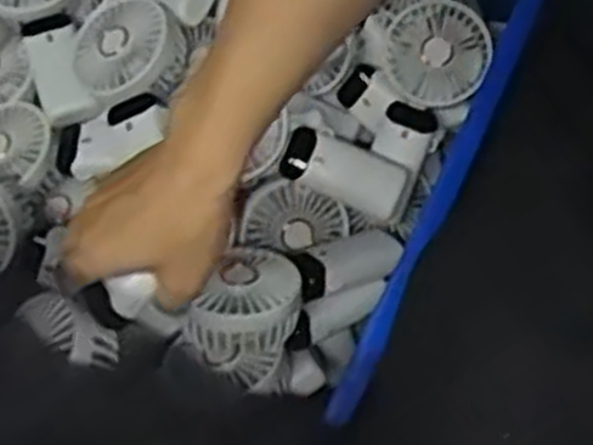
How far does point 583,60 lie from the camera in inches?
28.59

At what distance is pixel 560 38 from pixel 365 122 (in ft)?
0.613

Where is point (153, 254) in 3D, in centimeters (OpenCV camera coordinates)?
(-8.0, 1.7, 55.3)

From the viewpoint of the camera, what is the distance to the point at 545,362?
48.5cm

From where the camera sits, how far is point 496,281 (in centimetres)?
51.5

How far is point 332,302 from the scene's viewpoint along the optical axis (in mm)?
750

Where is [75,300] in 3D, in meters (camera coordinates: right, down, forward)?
(-0.134, 0.046, 0.606)

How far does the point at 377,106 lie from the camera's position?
0.823m

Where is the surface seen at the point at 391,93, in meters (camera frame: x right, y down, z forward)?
(0.084, -0.113, 0.818)

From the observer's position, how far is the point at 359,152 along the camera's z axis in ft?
2.532

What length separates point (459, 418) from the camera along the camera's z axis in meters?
0.488

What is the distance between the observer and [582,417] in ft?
1.548

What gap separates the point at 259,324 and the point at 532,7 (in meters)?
0.336

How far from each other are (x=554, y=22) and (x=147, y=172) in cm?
37.2

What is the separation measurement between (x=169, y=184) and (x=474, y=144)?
286mm

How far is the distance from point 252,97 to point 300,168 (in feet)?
0.898

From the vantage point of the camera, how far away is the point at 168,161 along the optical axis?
54.8cm
